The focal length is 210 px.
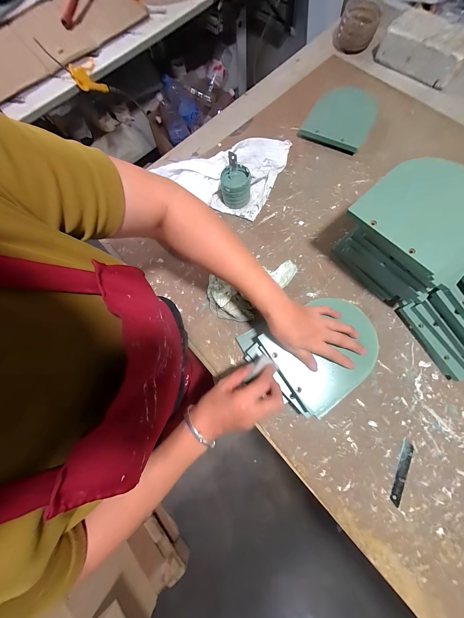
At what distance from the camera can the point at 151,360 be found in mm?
229

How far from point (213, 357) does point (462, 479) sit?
1.521ft

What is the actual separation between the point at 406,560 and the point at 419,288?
425 mm

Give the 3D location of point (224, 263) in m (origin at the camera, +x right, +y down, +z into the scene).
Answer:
(-0.010, -0.060, 0.279)

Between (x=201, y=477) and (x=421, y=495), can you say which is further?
(x=201, y=477)

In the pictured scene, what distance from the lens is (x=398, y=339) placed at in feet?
1.331

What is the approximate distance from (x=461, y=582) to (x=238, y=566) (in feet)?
4.118

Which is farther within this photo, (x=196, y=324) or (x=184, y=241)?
(x=196, y=324)

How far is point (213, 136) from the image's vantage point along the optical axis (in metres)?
0.585

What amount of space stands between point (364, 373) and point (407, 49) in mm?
823

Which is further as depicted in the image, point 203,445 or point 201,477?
point 201,477

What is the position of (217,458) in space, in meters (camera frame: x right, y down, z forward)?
(-0.085, 0.877, 1.228)

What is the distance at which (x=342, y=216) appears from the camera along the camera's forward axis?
0.481 meters

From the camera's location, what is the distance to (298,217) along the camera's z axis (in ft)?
1.585

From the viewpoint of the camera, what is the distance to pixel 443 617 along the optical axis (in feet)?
1.009

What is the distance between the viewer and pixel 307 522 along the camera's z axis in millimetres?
1040

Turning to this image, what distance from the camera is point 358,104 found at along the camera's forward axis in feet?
1.822

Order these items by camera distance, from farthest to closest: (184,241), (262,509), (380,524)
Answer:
(262,509) → (380,524) → (184,241)

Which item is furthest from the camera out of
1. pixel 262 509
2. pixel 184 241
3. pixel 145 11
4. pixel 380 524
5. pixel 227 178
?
pixel 262 509

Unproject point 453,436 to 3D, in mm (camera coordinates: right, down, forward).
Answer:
(382, 220, 362)

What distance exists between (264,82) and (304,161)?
30.5cm

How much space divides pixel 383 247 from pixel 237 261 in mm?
252

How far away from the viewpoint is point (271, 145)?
531 mm
